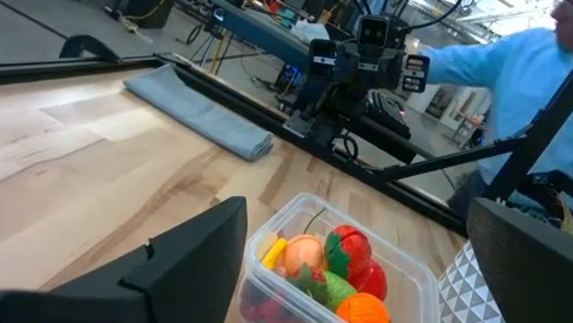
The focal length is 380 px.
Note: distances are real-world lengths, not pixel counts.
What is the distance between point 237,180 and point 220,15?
29.77 inches

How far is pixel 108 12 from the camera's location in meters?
3.35

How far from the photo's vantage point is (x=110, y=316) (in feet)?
0.17

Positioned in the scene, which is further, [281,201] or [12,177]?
[281,201]

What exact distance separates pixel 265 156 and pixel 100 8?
11.043ft

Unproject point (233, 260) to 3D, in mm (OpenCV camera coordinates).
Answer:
(-13, 24, 96)

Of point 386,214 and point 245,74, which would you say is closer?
point 386,214

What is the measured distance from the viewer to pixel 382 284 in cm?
36.4

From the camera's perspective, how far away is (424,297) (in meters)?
0.37

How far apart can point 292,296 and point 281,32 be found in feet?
3.03

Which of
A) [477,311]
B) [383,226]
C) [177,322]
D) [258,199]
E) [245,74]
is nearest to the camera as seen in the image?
[177,322]

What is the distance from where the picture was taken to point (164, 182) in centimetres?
43.4

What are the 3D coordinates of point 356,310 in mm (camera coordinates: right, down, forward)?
(55, 116, 296)

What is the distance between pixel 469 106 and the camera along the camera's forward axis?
405.0 centimetres

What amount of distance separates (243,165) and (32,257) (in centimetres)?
29.7

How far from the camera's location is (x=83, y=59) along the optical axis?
583mm

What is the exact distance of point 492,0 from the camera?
426.2 cm
